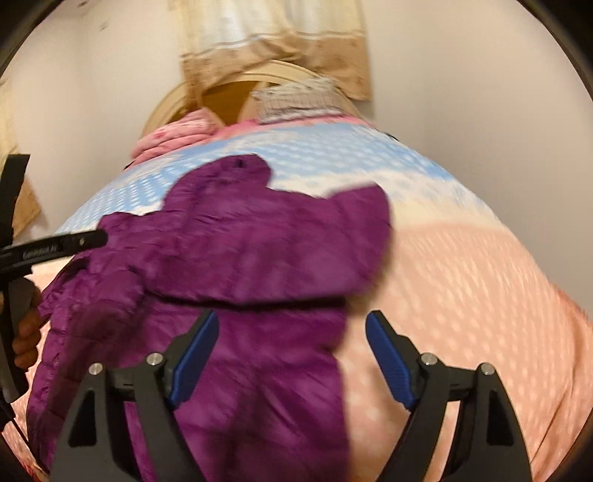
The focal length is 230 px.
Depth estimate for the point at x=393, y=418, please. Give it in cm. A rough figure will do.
11
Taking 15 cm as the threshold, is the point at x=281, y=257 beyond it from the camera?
yes
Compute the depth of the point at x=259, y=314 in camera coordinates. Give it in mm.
191
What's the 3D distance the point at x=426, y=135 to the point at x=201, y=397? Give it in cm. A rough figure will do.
215
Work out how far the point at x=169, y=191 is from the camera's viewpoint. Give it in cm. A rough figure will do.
45
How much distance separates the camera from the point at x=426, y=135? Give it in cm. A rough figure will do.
149
